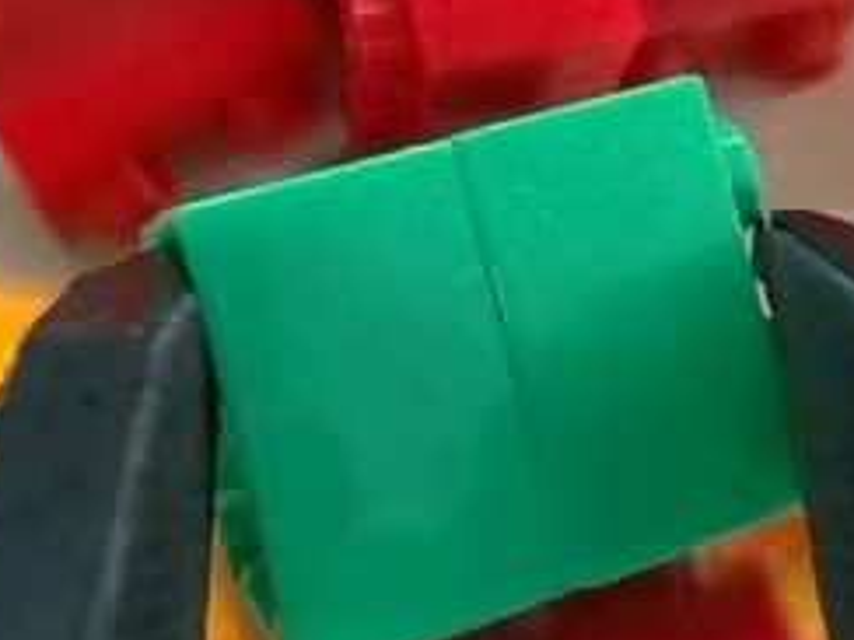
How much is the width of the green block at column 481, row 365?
Roughly 1.5 inches.
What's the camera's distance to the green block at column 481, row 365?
Roughly 3.6 inches.
